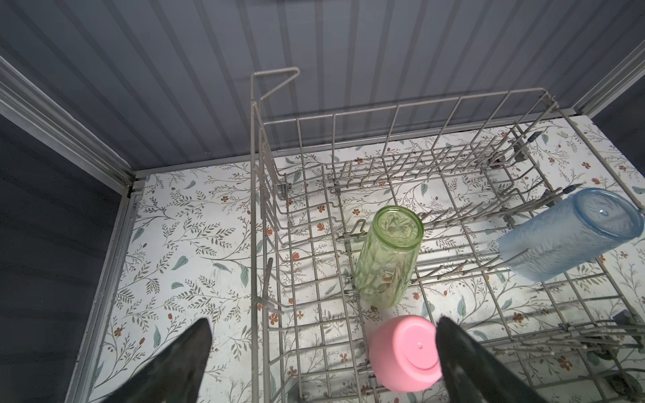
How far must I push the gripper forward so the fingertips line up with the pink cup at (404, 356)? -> about 8.2 centimetres
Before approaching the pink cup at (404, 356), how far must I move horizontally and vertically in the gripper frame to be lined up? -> 8.8 centimetres right, 15.5 centimetres down
